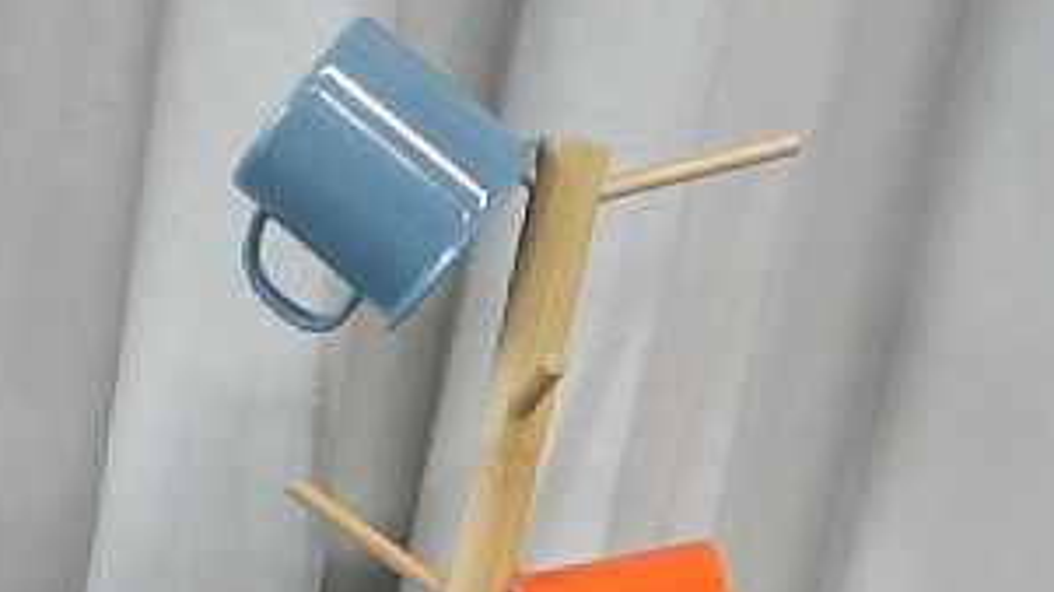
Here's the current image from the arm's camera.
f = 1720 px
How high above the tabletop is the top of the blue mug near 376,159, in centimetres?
29.9 cm
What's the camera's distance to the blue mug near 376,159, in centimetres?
49.4 cm
